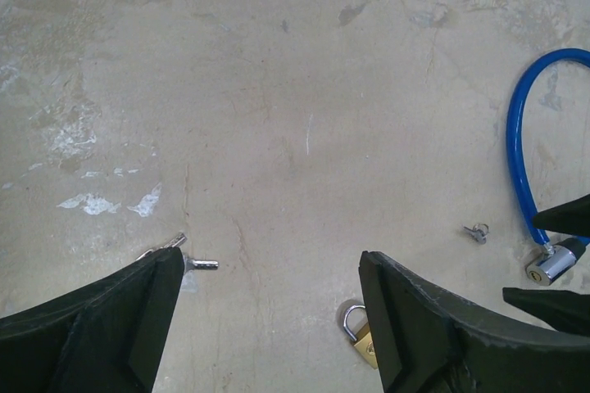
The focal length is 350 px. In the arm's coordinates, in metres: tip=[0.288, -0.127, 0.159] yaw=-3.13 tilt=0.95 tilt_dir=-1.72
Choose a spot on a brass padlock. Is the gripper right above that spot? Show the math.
Brass padlock: pixel (361, 339)
Where the gripper would land: (238, 244)
Error right in the picture: about 0.106 m
Error up in the picture: about -0.082 m
Picture right, in the arm's axes = (cos(yaw), sin(yaw)) = (cos(-3.13), sin(-3.13)) = (-1.000, -0.012)
Picture up, in the arm's axes = (-sin(yaw), cos(yaw)) = (0.012, -1.000)
Move = error right * picture right + error up * picture up = 0.106 * (-1.000, -0.012) + (-0.082) * (0.012, -1.000) = (-0.107, 0.081) m
Target = tip + move = (0.288, -0.127) + (-0.107, 0.081) = (0.181, -0.046) m
Distance to move = sqrt((-0.107)^2 + 0.081^2) = 0.134 m
Lined up (within 0.02 m)? 0.134 >= 0.02, so no
